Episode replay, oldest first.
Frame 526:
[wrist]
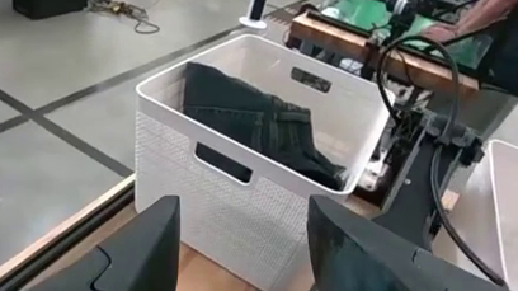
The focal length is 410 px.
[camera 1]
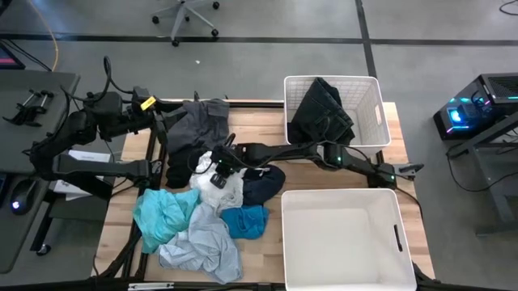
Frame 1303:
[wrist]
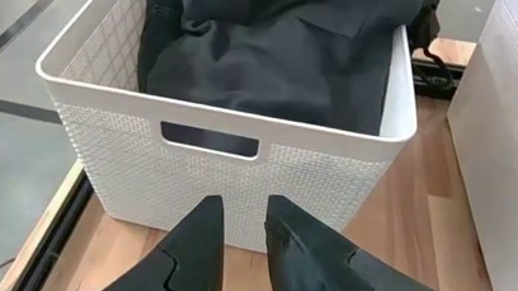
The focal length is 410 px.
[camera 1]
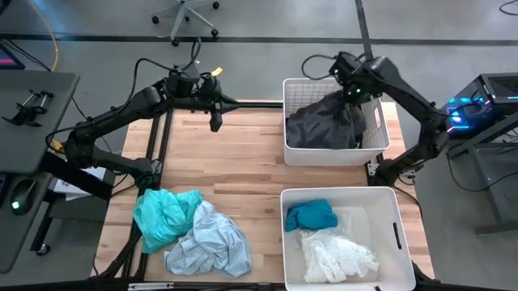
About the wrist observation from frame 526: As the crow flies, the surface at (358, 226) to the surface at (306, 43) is 181.7 cm.
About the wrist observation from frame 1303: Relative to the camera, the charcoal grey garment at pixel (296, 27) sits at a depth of 47.5 cm.
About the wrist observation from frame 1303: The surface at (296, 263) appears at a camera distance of 8.0 cm.
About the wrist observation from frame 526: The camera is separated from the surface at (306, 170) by 58.3 cm.
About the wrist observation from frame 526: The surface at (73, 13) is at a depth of 349.2 cm.
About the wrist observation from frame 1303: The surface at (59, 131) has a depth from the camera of 173.1 cm.
